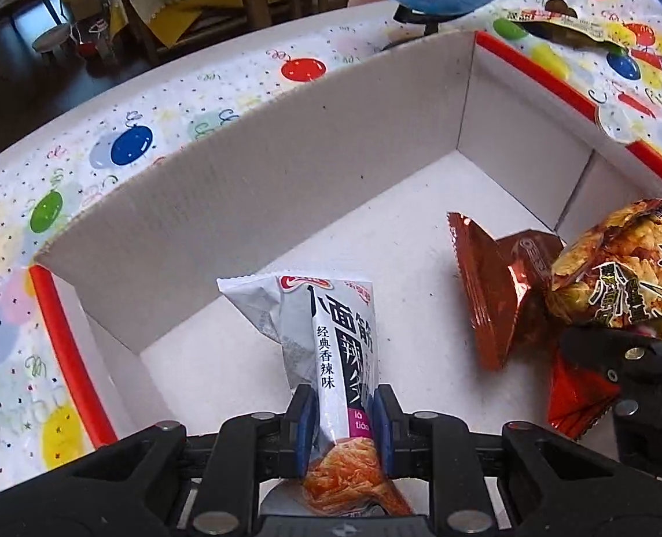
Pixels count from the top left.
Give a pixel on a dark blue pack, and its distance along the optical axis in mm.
no dark blue pack visible
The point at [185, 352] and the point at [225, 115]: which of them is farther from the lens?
point at [225, 115]
